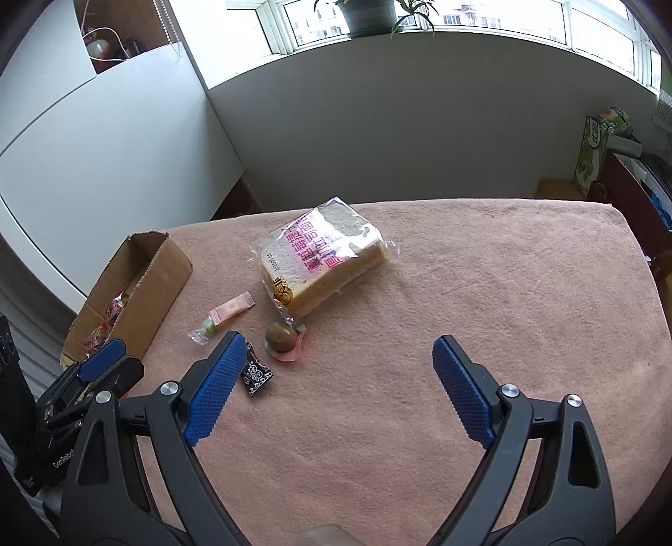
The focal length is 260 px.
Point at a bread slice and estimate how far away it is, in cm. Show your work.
Position in the image: (327, 247)
Edge pixels: (267, 288), (365, 219)
Span in the image = √((365 - 267)² + (288 - 219)²) = 120 px
Physical span ≈ 11.0 cm
Distance = focal length · physical span / span in the image = 260 · 11.0 / 120 = 23.8 cm
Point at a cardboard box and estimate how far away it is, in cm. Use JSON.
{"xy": [134, 274], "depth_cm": 35.3}
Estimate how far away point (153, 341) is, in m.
0.26
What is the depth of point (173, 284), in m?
0.29
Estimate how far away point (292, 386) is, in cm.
19.2
